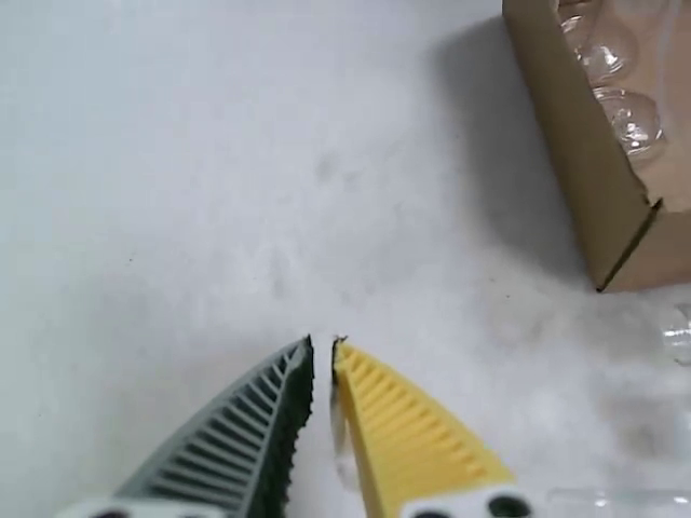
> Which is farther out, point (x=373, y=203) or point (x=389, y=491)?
point (x=373, y=203)
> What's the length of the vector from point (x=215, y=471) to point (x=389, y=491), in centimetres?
about 3.0 cm
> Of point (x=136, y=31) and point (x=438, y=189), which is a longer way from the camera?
point (x=136, y=31)
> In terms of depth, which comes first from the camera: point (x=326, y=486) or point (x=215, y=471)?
point (x=215, y=471)
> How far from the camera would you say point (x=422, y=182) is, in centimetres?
about 19.2 cm
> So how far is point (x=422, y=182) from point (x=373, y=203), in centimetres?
about 2.1 cm
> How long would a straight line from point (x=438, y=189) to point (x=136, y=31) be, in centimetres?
about 20.0 cm
